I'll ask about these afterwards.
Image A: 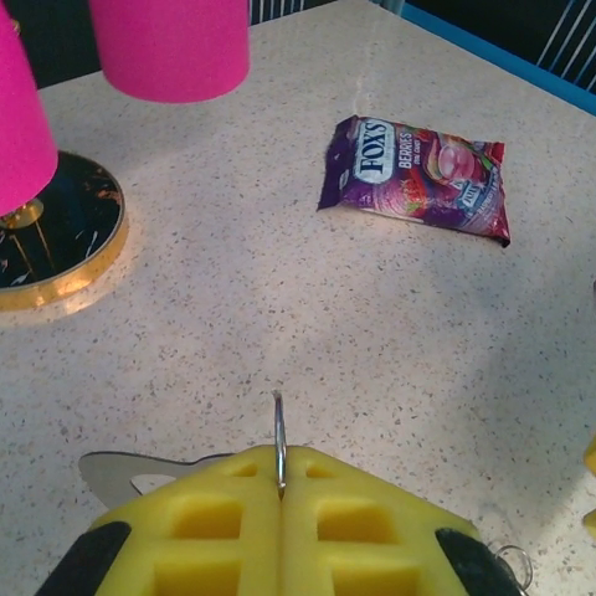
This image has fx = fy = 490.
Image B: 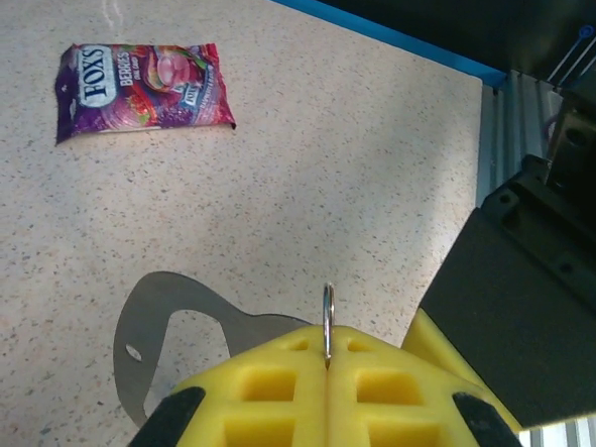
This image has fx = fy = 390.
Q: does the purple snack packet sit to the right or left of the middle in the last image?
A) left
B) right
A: A
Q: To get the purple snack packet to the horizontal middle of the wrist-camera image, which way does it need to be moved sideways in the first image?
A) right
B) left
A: B
